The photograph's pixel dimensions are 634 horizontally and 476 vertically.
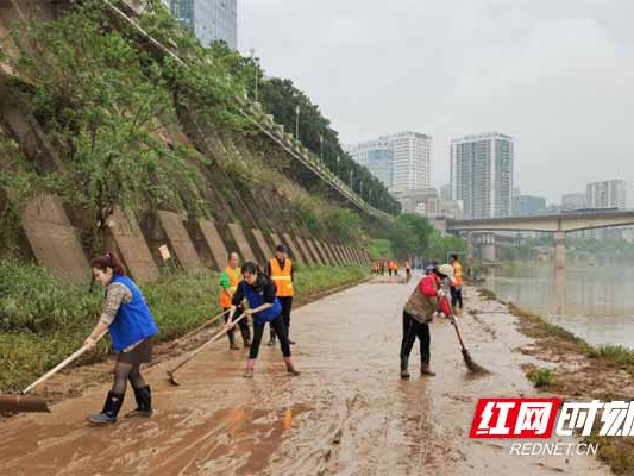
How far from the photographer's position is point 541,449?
217 inches

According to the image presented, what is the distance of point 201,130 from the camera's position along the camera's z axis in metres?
28.9

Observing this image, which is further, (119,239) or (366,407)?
(119,239)

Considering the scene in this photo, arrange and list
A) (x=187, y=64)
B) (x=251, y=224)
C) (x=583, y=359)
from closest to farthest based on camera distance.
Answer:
1. (x=583, y=359)
2. (x=187, y=64)
3. (x=251, y=224)

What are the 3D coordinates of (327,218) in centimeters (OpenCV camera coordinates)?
(96, -178, 5575)

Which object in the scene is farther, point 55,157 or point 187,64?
point 187,64

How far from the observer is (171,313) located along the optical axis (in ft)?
39.5

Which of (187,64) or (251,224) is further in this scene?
(251,224)

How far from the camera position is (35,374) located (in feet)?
24.4

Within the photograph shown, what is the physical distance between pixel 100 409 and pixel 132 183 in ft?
17.5

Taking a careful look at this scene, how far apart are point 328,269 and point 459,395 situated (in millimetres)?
32401

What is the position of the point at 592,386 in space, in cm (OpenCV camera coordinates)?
(367, 197, 825)

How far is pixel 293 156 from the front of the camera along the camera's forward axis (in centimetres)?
4963

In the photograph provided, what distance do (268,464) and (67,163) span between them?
450 inches

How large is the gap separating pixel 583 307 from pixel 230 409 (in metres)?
23.6

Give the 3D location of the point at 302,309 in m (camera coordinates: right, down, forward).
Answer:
(-0.47, 2.36, 20.20)

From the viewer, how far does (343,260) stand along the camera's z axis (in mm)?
56304

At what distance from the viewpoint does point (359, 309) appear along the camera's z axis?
20405 millimetres

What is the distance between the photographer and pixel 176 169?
13.1 metres

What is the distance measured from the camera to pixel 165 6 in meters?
20.1

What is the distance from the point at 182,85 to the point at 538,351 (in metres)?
14.1

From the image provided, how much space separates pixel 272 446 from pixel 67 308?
17.2 ft

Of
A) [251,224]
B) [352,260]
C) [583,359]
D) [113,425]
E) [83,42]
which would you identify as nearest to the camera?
[113,425]
